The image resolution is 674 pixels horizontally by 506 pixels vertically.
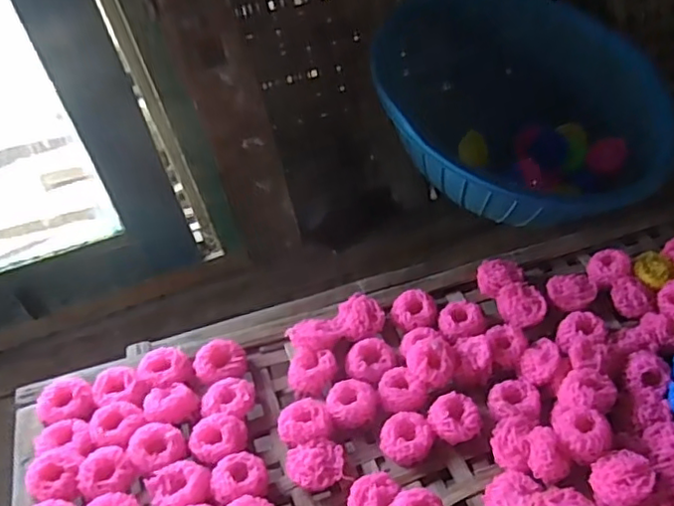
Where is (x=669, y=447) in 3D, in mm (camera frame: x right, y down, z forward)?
(305, 178, 506)

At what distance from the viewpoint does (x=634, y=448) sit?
0.519m

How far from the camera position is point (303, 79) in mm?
960

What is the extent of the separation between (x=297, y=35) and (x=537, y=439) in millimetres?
661

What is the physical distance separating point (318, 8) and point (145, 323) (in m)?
0.520

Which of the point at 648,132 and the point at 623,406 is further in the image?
the point at 648,132

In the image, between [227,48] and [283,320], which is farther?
[227,48]

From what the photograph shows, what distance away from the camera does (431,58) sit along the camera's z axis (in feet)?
3.241

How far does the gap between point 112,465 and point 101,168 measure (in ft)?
1.320

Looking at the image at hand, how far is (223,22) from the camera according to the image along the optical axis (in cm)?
80.2

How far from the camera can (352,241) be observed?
1045 millimetres

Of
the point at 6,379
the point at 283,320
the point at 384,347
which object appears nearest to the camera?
the point at 384,347

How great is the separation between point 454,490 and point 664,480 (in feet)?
0.625

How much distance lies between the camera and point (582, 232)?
31.24 inches

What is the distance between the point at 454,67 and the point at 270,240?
0.401m

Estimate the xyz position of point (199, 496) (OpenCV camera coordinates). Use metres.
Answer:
(-0.125, 0.226, 0.561)

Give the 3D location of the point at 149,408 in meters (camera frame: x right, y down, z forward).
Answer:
(-0.189, 0.163, 0.649)

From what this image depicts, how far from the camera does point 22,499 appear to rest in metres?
0.607

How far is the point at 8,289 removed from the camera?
0.898 meters

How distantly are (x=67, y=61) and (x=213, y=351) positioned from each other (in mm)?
372

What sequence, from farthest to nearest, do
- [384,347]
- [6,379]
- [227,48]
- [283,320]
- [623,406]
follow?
[6,379] → [227,48] → [283,320] → [384,347] → [623,406]

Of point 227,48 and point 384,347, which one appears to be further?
point 227,48

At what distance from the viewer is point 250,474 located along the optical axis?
1.875 feet
